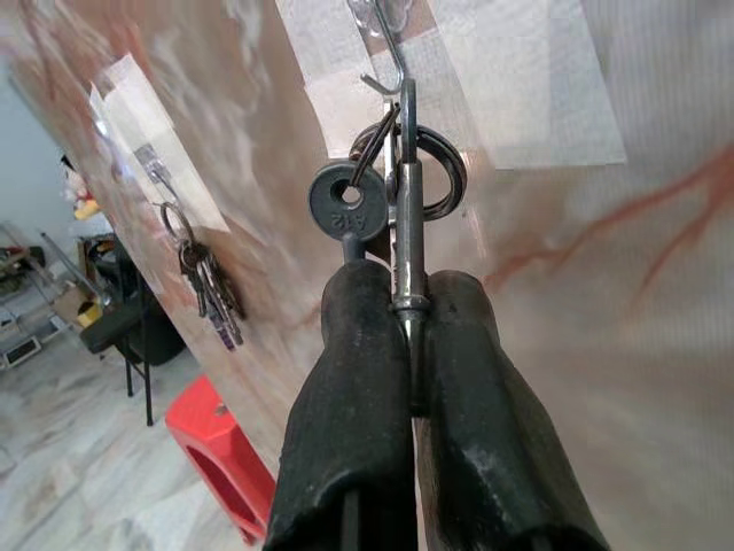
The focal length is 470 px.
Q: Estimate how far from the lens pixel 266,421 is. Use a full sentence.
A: Pixel 266,421 lies at roughly 42.3 cm from the camera.
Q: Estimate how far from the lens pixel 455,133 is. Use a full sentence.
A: Pixel 455,133 lies at roughly 11.7 cm from the camera.
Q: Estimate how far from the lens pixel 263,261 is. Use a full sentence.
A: Pixel 263,261 lies at roughly 25.9 cm from the camera.
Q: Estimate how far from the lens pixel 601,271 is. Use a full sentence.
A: Pixel 601,271 lies at roughly 11.3 cm from the camera.
